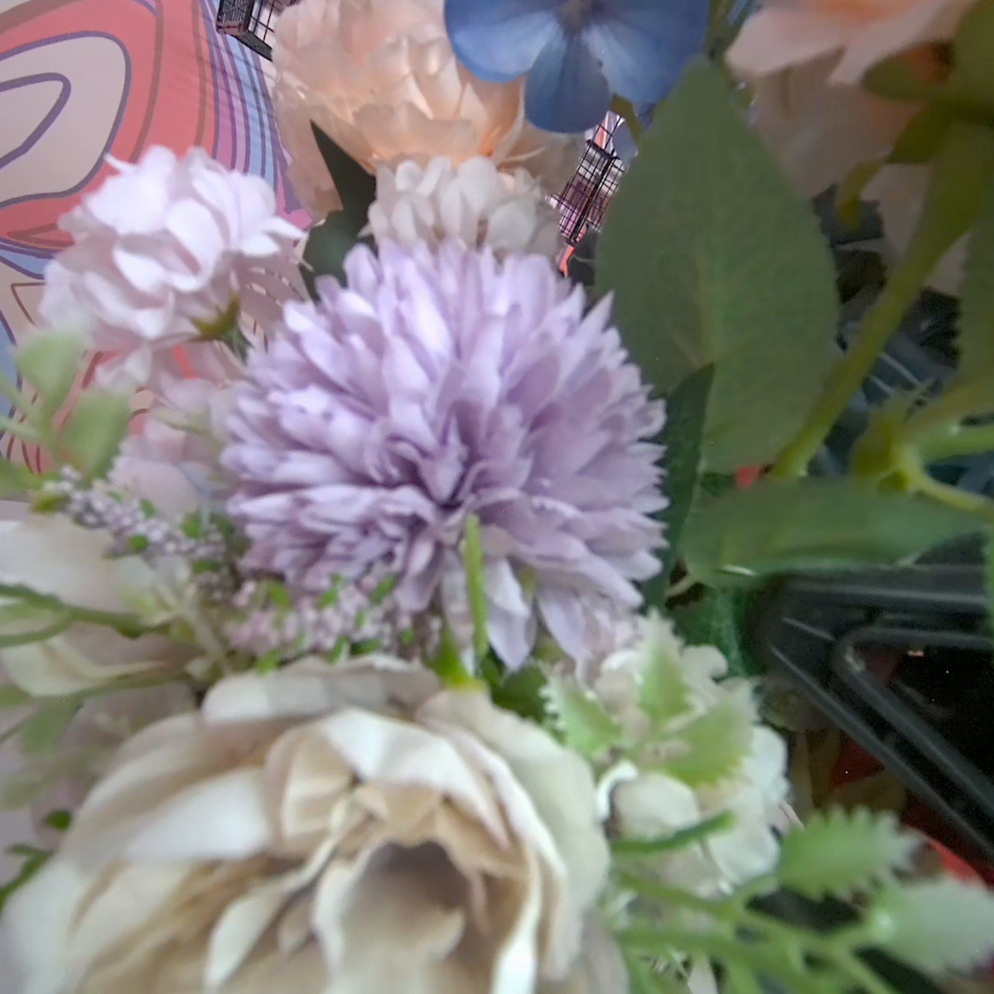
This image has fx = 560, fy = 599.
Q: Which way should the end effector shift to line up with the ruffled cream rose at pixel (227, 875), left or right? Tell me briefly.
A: My answer: left.
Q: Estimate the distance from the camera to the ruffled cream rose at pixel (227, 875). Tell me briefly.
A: About 6 centimetres.
